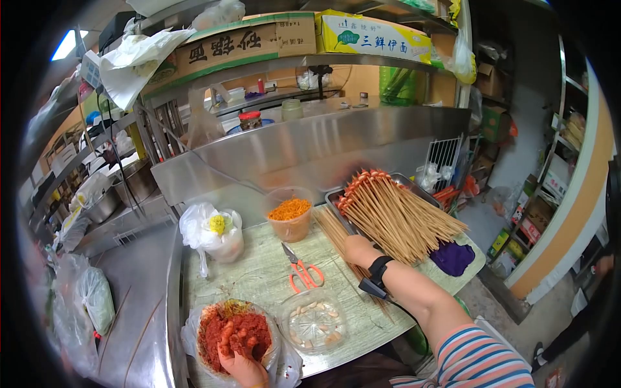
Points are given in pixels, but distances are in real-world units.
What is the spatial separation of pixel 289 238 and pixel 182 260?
41.8 centimetres

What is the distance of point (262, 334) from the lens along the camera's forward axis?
373mm

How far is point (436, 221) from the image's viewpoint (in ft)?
1.913

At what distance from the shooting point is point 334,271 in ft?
1.805

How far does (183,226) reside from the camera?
478mm

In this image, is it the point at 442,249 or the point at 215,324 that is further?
the point at 442,249

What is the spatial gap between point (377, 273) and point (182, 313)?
1.835 ft

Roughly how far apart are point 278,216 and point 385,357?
1.760ft

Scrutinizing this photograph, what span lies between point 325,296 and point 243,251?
313 mm

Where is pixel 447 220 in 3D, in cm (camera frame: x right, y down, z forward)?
(43.7, 5.2, 58.0)

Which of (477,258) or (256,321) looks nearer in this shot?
(256,321)

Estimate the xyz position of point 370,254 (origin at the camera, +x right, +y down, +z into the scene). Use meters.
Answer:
(0.117, 0.115, 0.441)

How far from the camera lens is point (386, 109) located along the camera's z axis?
1.427 metres

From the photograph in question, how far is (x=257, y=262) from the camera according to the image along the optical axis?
0.589 metres

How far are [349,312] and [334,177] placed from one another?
1.673 ft

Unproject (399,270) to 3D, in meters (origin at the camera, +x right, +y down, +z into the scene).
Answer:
(0.161, 0.132, 0.367)

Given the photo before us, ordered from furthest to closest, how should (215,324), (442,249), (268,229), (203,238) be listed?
1. (268,229)
2. (442,249)
3. (203,238)
4. (215,324)

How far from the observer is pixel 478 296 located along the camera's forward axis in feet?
2.832

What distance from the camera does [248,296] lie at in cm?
49.5

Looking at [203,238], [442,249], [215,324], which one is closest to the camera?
[215,324]

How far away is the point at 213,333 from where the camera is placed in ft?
1.145

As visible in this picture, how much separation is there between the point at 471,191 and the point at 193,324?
7.691 feet
